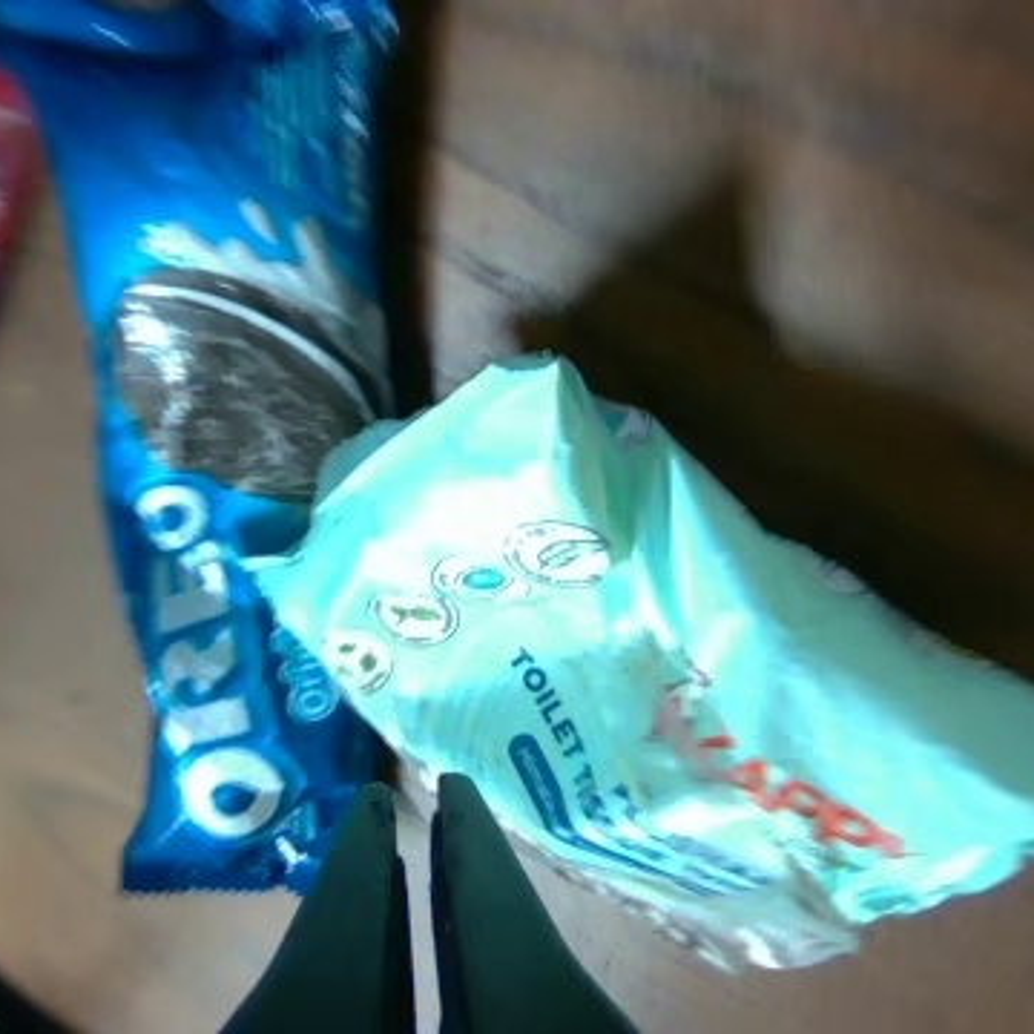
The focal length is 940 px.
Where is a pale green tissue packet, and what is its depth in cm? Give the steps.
Pixel: (687, 751)
Endpoints: (326, 456), (974, 892)
Size in pixels = √((974 − 326)² + (892 − 456)²) = 781 px
Physical size ≈ 10.6 cm
Distance from the camera = focal length × physical size ÷ size in pixels = 940 × 10.6 ÷ 781 = 12.8 cm
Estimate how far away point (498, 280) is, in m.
0.150
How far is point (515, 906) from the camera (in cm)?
6.7
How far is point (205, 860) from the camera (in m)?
0.187
